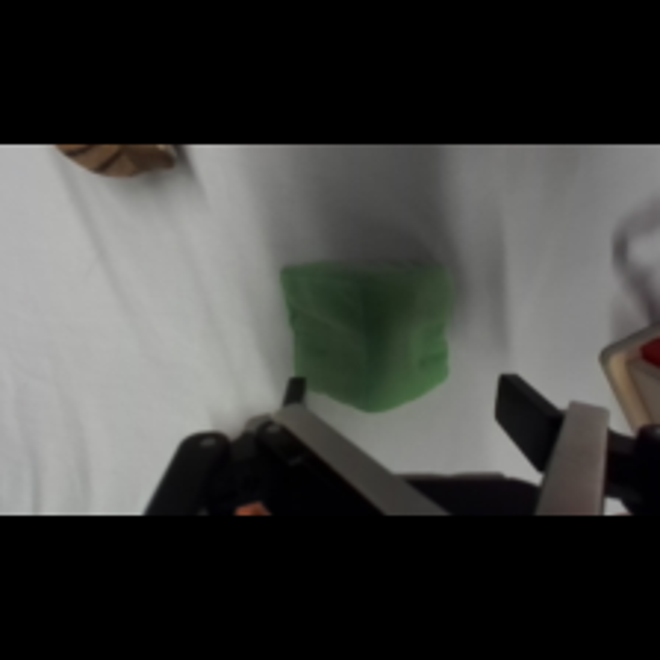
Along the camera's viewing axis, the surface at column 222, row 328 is 229 millimetres out.
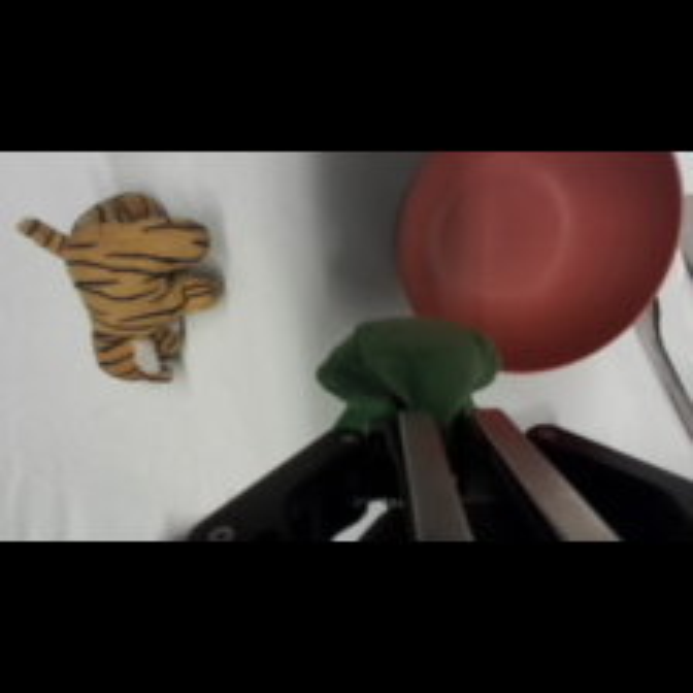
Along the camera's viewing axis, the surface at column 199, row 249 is 242 millimetres out.
